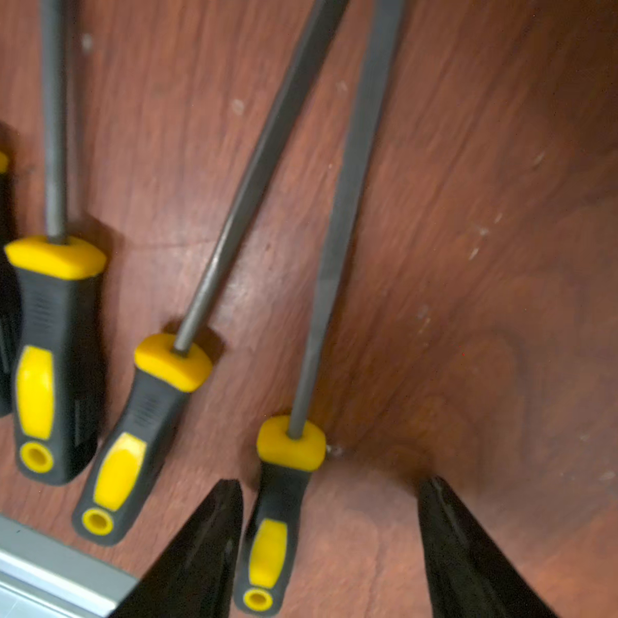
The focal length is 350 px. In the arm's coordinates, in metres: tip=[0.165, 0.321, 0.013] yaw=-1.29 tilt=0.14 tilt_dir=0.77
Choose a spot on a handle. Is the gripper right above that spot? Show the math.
Handle: pixel (169, 376)
Spot straight below the gripper: (339, 488)
Gap right in the image ≈ -0.039 m
Gap up in the image ≈ 0.038 m
Image right, in the arm's axes = (cos(yaw), sin(yaw)) = (cos(-1.29), sin(-1.29)) = (0.277, -0.961)
Image up, in the arm's axes = (-sin(yaw), cos(yaw)) = (0.961, 0.277)
Move = gap right × image right + gap up × image up = -0.039 × (0.277, -0.961) + 0.038 × (0.961, 0.277) = (0.026, 0.048) m
New position = tip + move = (0.165, 0.321) + (0.026, 0.048) = (0.191, 0.369) m
Distance to move = √(0.026² + 0.048²) = 0.055 m
Lined up (within 0.02 m)? 0.055 ≥ 0.02, so no
